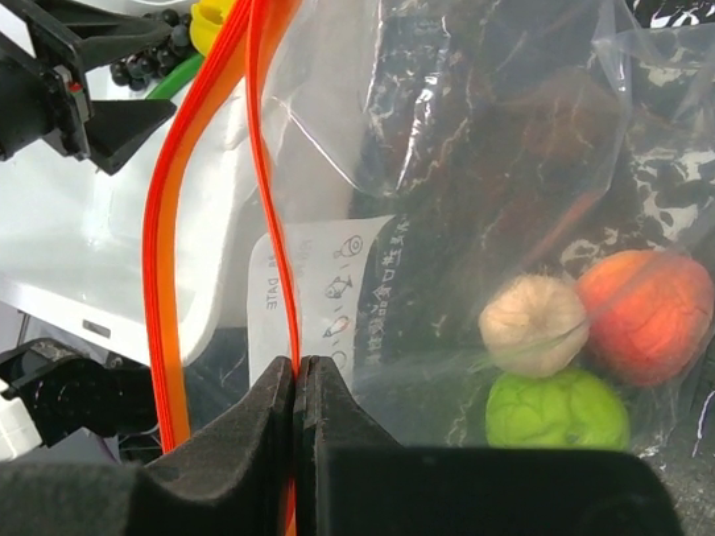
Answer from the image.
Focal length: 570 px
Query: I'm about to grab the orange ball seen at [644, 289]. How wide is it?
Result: Probably around 59 mm.
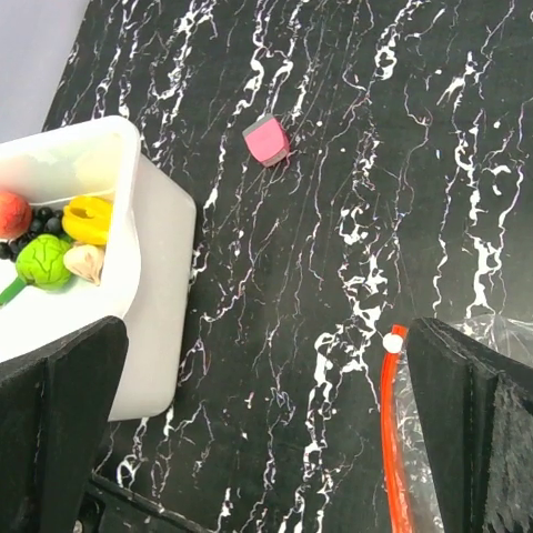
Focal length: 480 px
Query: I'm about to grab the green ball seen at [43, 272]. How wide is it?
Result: Probably around 57 mm.
